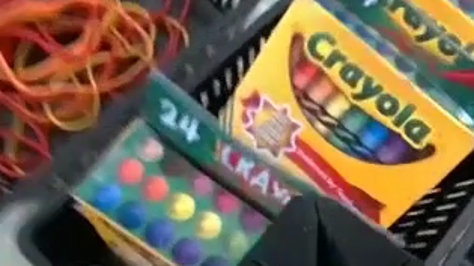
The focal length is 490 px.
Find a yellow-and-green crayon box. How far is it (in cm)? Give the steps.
Pixel: (331, 110)
Edge pixels: (259, 57), (441, 177)
Size in pixels = √((441 - 259)² + (177 - 57)²) = 218 px
Real size ≈ 7.2 cm
Distance from the camera = focal length × real size / size in pixels = 490 × 7.2 / 218 = 16.2 cm
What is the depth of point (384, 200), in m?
0.162
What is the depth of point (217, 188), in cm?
12.8
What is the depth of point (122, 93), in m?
0.233
